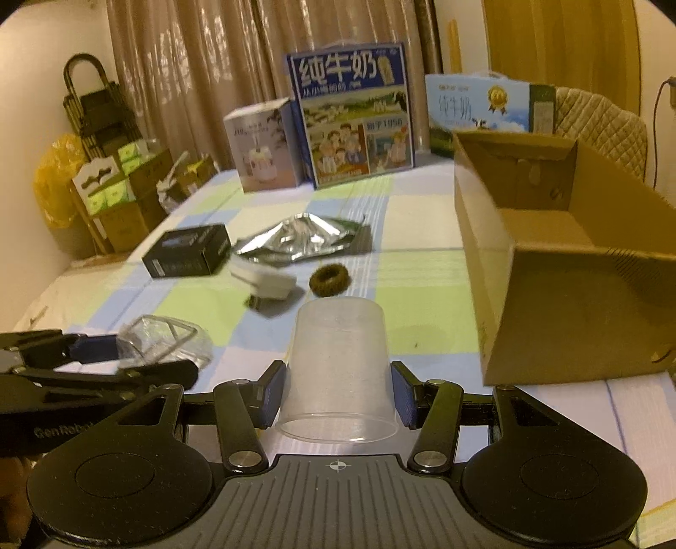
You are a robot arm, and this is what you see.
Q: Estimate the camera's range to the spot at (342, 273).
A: 0.356 m.
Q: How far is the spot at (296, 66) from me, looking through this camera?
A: 0.445 m.
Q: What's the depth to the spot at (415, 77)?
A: 1.178 m.
